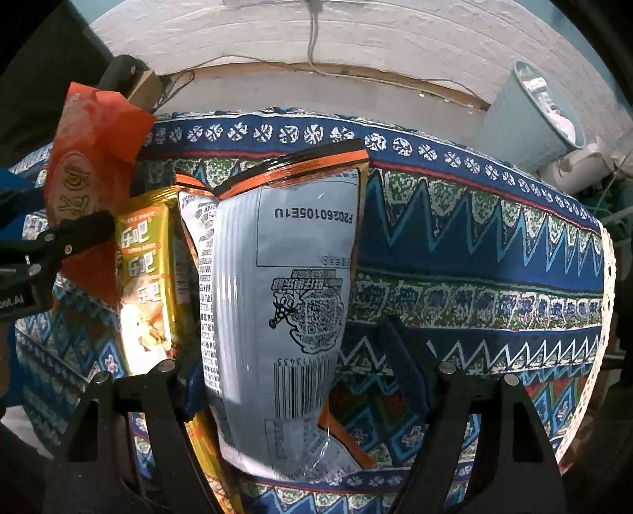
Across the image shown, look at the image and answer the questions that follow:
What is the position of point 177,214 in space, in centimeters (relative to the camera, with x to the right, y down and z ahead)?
(-6.4, -2.1, 10.8)

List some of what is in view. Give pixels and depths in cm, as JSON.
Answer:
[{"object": "yellow pack", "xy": [146, 277], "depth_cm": 10.1}]

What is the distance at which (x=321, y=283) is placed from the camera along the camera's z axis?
7.3 cm

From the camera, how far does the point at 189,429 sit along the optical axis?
91 millimetres

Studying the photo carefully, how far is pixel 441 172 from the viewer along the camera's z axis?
0.344 ft

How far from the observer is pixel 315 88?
1.852 ft

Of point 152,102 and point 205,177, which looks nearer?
point 205,177

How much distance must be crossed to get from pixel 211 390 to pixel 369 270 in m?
0.09

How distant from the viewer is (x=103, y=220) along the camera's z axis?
0.10 metres

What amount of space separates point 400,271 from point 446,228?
33 mm

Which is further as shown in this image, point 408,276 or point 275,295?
point 408,276

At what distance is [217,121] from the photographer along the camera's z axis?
116 mm

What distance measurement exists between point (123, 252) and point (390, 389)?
164 millimetres

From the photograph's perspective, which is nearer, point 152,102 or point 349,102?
point 349,102

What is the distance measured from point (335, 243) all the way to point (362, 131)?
0.07 meters

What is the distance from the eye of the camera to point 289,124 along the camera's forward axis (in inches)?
4.52

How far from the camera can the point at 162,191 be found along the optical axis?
0.11 meters

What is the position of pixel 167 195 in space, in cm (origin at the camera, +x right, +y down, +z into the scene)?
(-7.1, -3.1, 10.8)
